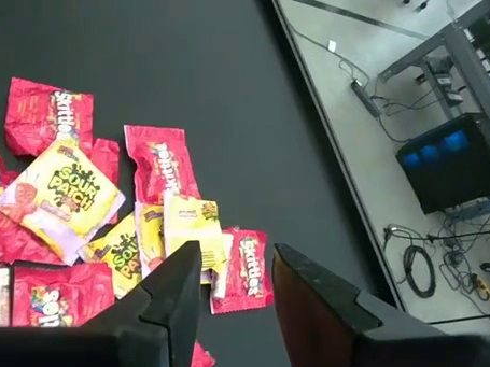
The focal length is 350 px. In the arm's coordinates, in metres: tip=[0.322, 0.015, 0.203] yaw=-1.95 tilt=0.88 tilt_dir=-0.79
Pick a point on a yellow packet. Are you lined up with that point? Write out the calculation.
Yellow packet: at (61, 199)
Spot straight below the gripper: (106, 314)
Error right in the picture ~ -0.050 m
Error up in the picture ~ 0.082 m
Picture right, in the arm's axes = (cos(yaw), sin(yaw)) = (cos(-1.95), sin(-1.95)) = (-0.370, -0.929)
Picture up, in the arm's axes = (-sin(yaw), cos(yaw)) = (0.929, -0.370)
Move = error right * picture right + error up * picture up = -0.050 * (-0.370, -0.929) + 0.082 * (0.929, -0.370) = (0.095, 0.016) m
Goal = tip + move = (0.322, 0.015) + (0.095, 0.016) = (0.417, 0.031) m
Length of the move = sqrt(0.095**2 + 0.016**2) = 0.096 m
Lined up (within 0.02 m)? 0.096 >= 0.02, so no
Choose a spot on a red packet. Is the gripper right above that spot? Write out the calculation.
Red packet: at (65, 295)
Spot straight below the gripper: (106, 314)
Error right in the picture ~ -0.035 m
Error up in the picture ~ 0.011 m
Picture right, in the arm's axes = (cos(yaw), sin(yaw)) = (cos(-1.95), sin(-1.95)) = (-0.370, -0.929)
Picture up, in the arm's axes = (-sin(yaw), cos(yaw)) = (0.929, -0.370)
Move = error right * picture right + error up * picture up = -0.035 * (-0.370, -0.929) + 0.011 * (0.929, -0.370) = (0.023, 0.028) m
Goal = tip + move = (0.322, 0.015) + (0.023, 0.028) = (0.345, 0.043) m
Length of the move = sqrt(0.023**2 + 0.028**2) = 0.036 m
Lined up (within 0.02 m)? 0.036 >= 0.02, so no
